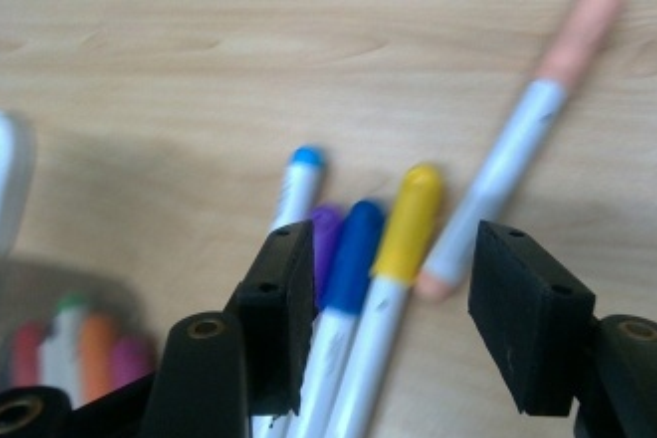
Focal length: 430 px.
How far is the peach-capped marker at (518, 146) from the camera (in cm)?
16.0
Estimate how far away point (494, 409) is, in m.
0.16
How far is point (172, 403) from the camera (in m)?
0.06
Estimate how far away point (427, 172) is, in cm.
16.7
